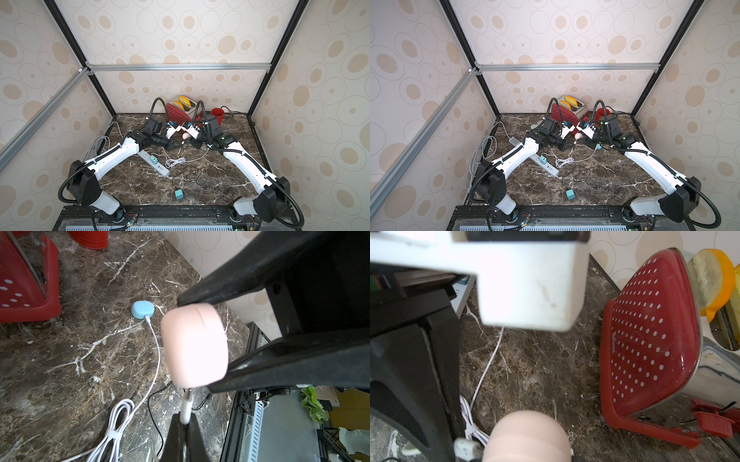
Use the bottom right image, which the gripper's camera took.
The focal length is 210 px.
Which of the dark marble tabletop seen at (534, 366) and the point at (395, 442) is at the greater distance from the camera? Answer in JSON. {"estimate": "dark marble tabletop seen at (534, 366)"}
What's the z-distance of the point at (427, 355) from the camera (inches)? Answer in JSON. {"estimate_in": 3.4}
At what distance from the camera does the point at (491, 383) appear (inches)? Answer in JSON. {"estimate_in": 14.1}
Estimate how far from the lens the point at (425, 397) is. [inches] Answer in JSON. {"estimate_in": 3.4}
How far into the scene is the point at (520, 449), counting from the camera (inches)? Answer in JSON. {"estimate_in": 3.1}
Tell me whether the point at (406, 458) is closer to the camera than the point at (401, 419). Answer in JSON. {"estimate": false}
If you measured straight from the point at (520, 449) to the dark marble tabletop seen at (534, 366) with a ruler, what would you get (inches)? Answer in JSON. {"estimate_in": 12.7}
